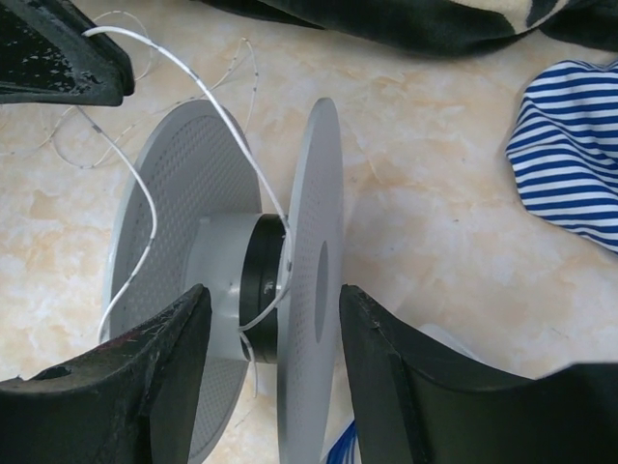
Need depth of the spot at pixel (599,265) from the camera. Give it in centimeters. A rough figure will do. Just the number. 31
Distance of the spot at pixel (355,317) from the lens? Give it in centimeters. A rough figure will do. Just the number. 12
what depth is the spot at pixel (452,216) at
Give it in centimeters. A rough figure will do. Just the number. 33
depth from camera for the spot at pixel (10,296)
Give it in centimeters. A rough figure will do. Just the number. 36
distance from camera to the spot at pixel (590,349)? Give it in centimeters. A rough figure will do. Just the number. 29
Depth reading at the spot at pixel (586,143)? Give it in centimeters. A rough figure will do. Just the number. 32
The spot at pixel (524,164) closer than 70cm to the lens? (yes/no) Yes.
